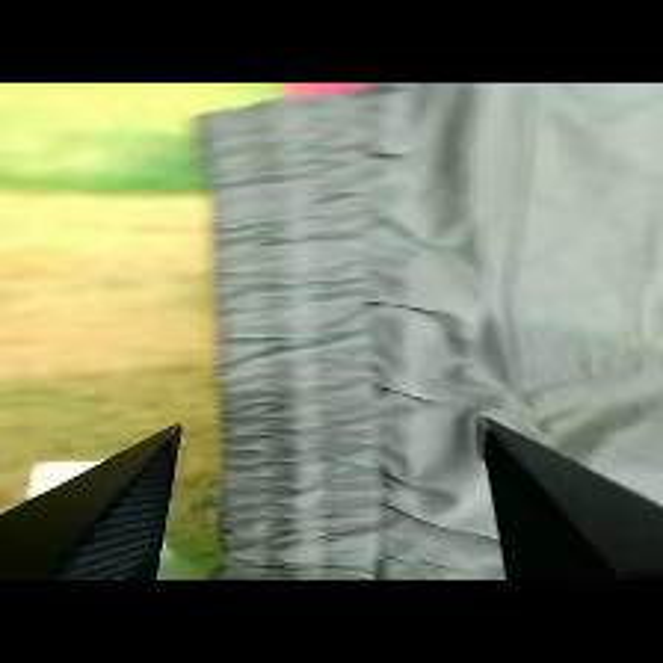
Judging by eye, the spot at pixel x=199, y=288 is 22.2 cm from the camera.
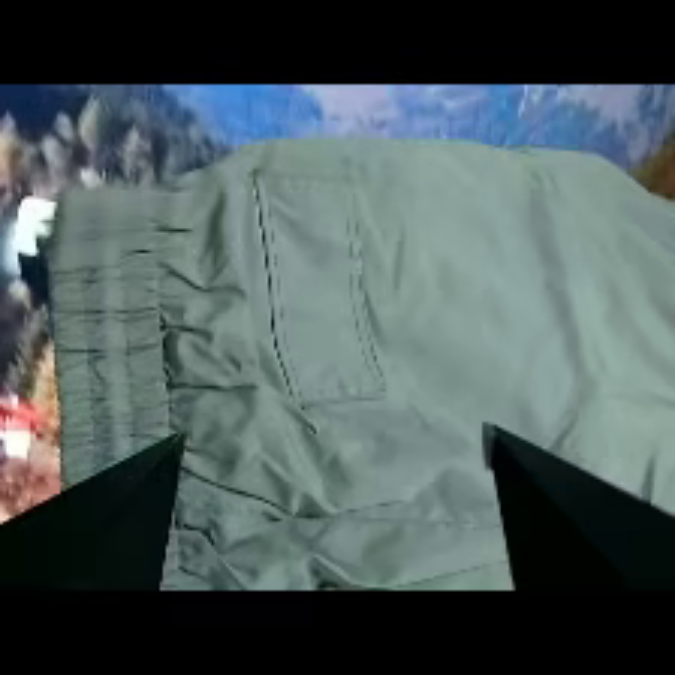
Judging by eye, the spot at pixel x=97, y=173 is 34.2 cm from the camera.
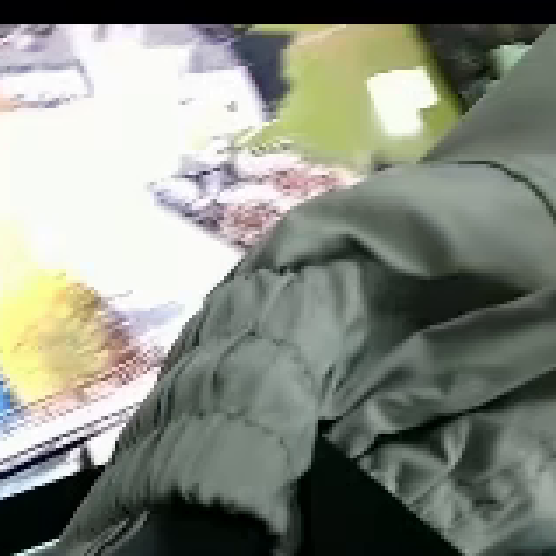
Judging by eye, the spot at pixel x=309, y=173 is 67.3 cm from the camera.
